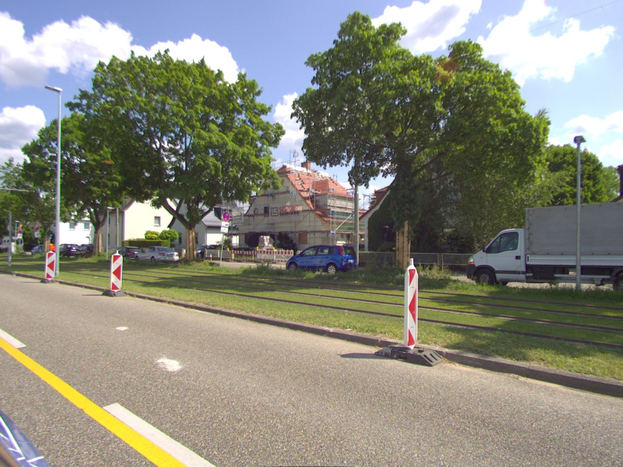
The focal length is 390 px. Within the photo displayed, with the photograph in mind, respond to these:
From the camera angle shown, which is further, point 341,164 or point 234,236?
point 234,236

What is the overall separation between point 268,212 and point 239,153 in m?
17.3

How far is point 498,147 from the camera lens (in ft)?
44.7

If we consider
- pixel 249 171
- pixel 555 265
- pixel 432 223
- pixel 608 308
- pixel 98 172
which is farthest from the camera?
pixel 98 172

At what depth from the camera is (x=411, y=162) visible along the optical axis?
16.0 meters

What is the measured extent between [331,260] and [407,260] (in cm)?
391

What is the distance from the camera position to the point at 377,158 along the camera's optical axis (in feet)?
61.7

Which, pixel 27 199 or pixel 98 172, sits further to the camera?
pixel 27 199

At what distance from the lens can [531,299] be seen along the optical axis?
1088 cm

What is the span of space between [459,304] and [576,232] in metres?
5.48

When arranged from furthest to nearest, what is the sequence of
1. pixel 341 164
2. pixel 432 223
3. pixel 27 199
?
pixel 27 199, pixel 432 223, pixel 341 164

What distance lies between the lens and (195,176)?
24.6m

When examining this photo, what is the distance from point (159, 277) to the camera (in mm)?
19141

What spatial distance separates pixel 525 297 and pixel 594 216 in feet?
11.8

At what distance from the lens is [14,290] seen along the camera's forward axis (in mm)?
12944

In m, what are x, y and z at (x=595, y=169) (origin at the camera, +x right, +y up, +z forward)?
(28.25, 6.25, 38.58)

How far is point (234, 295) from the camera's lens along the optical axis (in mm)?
11660

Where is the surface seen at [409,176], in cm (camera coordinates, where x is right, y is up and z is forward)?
(416, 236, 1644)

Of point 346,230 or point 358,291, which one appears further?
point 346,230

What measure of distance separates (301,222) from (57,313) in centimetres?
3117

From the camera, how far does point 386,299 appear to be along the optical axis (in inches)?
431

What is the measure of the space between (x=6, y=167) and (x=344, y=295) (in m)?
53.0

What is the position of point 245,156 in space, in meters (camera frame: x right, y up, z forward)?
(-4.36, 4.96, 25.57)
